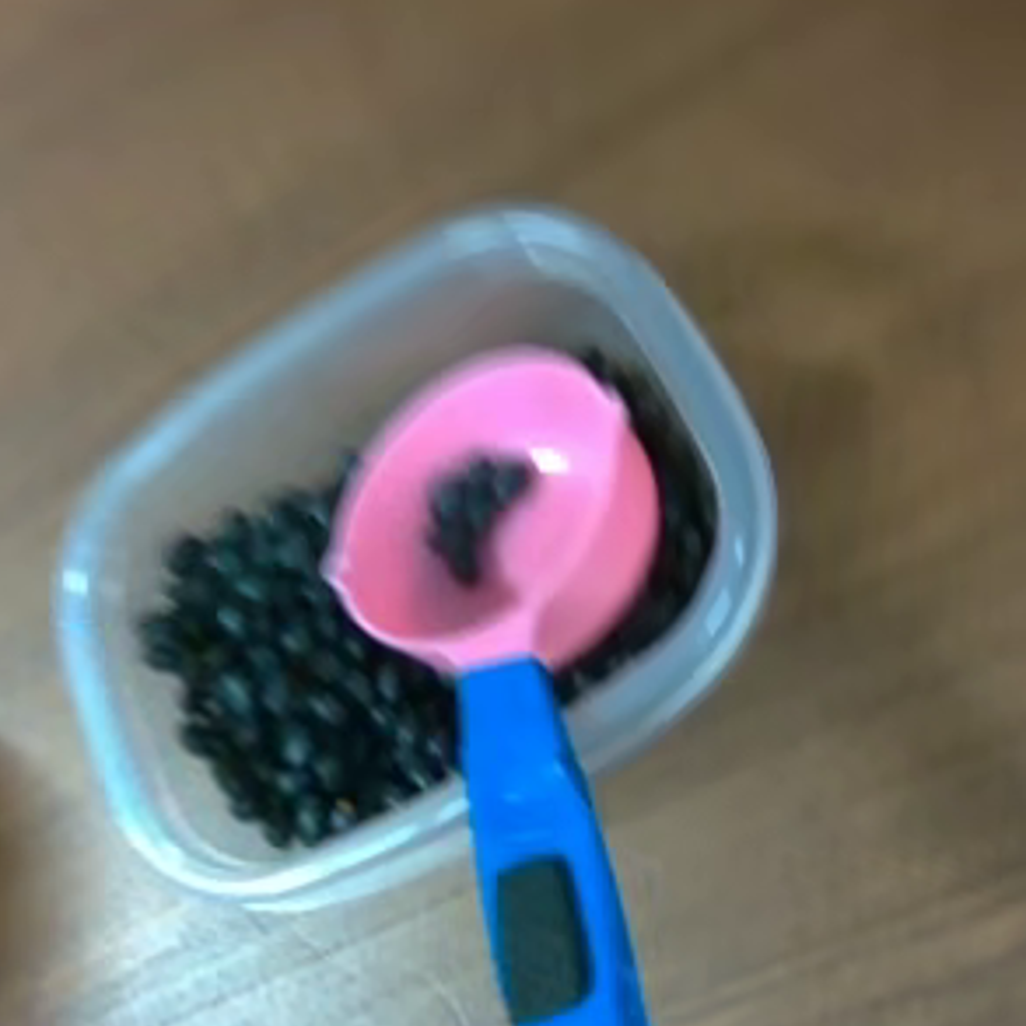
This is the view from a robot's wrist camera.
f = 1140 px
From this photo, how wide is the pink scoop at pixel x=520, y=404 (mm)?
73 millimeters
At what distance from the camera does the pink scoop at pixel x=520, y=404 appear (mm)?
269 millimeters
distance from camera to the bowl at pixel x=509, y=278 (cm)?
25.2 centimeters
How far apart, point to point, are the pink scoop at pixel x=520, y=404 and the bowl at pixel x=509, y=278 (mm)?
31 millimeters
